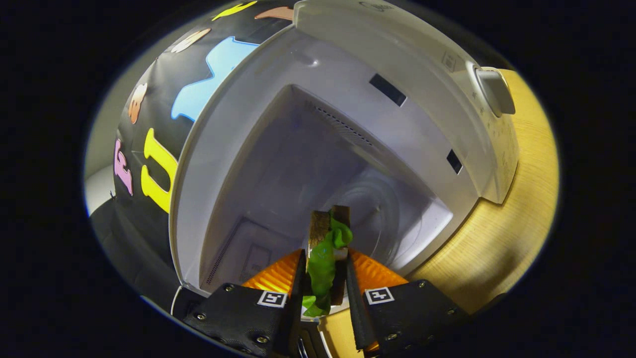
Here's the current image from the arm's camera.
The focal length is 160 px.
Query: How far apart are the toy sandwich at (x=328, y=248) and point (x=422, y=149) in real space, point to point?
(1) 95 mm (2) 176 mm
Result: (1) 95 mm
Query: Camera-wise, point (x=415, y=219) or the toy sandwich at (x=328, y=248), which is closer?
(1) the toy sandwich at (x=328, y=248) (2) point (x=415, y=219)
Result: (1) the toy sandwich at (x=328, y=248)
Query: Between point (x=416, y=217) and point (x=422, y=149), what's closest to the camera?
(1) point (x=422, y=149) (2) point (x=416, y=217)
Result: (1) point (x=422, y=149)
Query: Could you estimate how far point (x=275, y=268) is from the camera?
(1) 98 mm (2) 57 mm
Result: (1) 98 mm
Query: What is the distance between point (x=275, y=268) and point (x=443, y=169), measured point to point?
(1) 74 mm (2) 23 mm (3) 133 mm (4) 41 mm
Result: (3) 133 mm
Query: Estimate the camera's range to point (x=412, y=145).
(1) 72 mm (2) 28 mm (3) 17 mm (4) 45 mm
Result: (1) 72 mm
